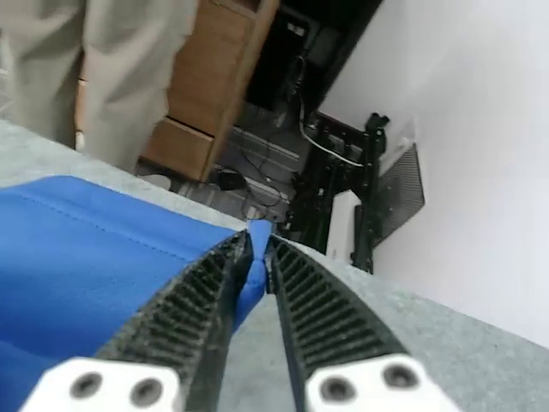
- In terms of depth, which comes first from the camera: the spot at (409, 215) or the spot at (321, 301)?
A. the spot at (409, 215)
B. the spot at (321, 301)
- B
- In terms of depth, which comes first from the camera: the spot at (280, 142) or the spot at (478, 119)?
A. the spot at (280, 142)
B. the spot at (478, 119)
- B
- In terms of depth, which comes first from the camera: the spot at (346, 86) or the spot at (542, 214)?
A. the spot at (542, 214)
B. the spot at (346, 86)
- A
- In this image, is the spot at (207, 22) over 70 inches away from the camera?
A. No
B. Yes
- A
- Compute the norm of the vector from the spot at (346, 86) to the spot at (409, 215).
A. 13.7 inches
B. 30.0 inches
- B
- Determine the distance from the spot at (478, 119) to the spot at (207, 22).
A. 17.2 inches
B. 5.4 inches
C. 30.8 inches
D. 9.7 inches
- C
